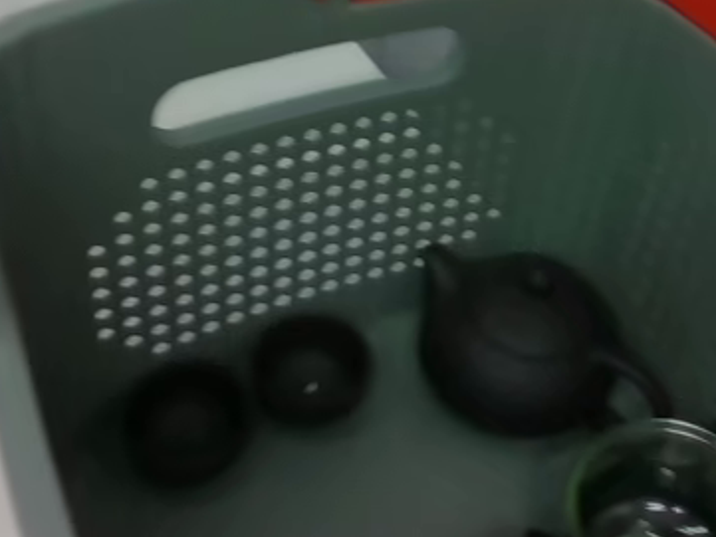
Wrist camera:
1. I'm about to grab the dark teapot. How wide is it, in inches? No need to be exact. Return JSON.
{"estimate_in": 3}
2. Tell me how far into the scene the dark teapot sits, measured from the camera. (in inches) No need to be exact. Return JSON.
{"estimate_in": 18}
